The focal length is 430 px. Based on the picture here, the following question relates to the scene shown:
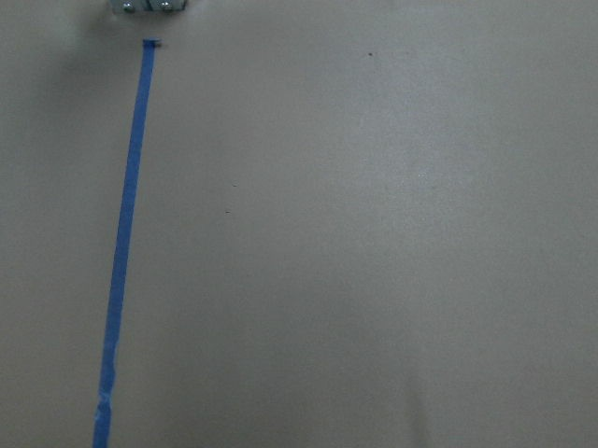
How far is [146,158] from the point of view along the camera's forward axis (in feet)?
1.09

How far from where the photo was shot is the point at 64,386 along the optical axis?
276 millimetres

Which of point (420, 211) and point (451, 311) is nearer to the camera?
point (451, 311)

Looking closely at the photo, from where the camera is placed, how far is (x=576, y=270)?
293 millimetres

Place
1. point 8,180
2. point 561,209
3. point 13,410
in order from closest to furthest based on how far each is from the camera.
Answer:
point 13,410
point 561,209
point 8,180

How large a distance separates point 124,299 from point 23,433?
3.89 inches

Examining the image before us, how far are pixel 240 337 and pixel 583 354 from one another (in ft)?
0.72

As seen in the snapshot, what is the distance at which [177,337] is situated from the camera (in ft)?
0.94

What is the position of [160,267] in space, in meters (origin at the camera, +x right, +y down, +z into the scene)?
(-0.098, 0.031, 0.302)

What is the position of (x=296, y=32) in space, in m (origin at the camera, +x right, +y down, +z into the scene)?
(-0.003, -0.163, 0.368)

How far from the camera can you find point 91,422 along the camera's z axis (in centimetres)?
26.9

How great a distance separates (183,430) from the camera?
266 millimetres

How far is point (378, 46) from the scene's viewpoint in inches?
14.21

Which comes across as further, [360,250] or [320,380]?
[360,250]

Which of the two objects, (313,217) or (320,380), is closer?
(320,380)

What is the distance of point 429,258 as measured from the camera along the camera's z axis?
299 mm

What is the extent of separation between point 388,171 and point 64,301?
24.7 cm

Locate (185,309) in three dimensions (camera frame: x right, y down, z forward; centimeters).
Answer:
(-7.7, 5.9, 29.1)

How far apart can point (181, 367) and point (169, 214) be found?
4.24 inches

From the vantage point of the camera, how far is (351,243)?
0.998 feet

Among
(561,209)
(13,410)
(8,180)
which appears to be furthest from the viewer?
(8,180)

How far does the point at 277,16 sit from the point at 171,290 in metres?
0.25

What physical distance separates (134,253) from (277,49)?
0.664ft
